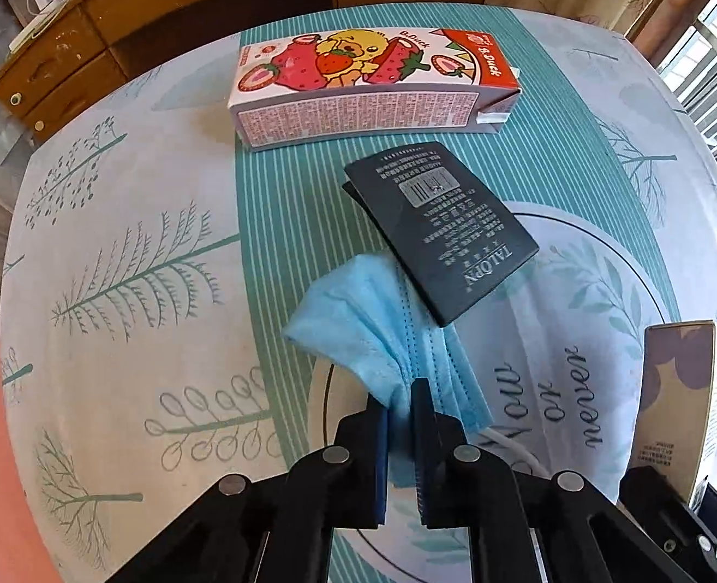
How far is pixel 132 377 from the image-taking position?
0.138 metres

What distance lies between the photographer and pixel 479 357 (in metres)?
0.131

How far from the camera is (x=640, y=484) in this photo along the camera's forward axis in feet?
0.223

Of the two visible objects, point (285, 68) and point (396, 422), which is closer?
point (396, 422)

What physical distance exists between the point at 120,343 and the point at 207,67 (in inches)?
7.71

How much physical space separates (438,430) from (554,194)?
13.9 cm

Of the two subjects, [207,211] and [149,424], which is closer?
[149,424]

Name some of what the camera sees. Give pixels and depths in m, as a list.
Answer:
- tablecloth [109,272]: 0.153 m

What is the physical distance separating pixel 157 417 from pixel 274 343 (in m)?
0.072

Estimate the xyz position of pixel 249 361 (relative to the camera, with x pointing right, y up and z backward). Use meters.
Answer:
(-0.047, -0.029, -0.137)

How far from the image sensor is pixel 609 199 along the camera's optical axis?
0.495 ft

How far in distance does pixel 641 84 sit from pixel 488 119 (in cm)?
22.5

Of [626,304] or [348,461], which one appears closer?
[348,461]

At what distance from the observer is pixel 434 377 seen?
11.2 centimetres

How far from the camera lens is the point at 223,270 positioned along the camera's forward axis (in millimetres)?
148

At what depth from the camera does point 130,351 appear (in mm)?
141

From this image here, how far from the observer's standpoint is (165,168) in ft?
0.548

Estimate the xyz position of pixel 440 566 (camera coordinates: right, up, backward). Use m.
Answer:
(0.033, -0.121, -0.109)
